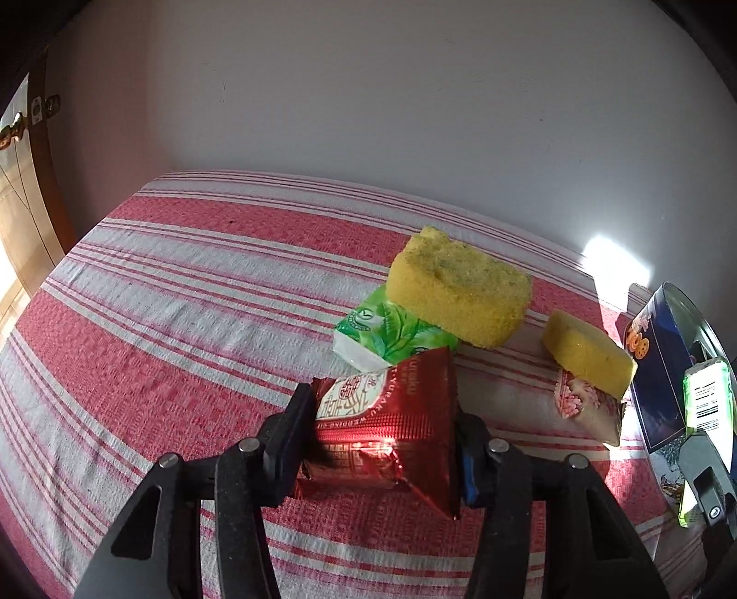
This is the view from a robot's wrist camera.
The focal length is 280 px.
Camera-to-spot at pixel [393, 208] range?
Options: 13.6 centimeters | 26.3 centimeters
26.3 centimeters
Now find how far the spot at pixel [579, 427] is from the spot at pixel [393, 208].
Options: 24.5 centimeters | 39.2 centimeters | 100.6 centimeters | 62.8 centimeters
24.5 centimeters
From where this photo was taken, how far away is the spot at pixel [175, 357]?
Options: 6.1 centimeters | 12.6 centimeters
12.6 centimeters
Identify the one closer to the camera: the spot at pixel [579, 427] or the spot at pixel [323, 76].
Options: the spot at pixel [579, 427] | the spot at pixel [323, 76]
the spot at pixel [579, 427]
Tell me if the spot at pixel [263, 356] is nearer to the camera than 30 centimeters.
Options: No | Yes
Yes
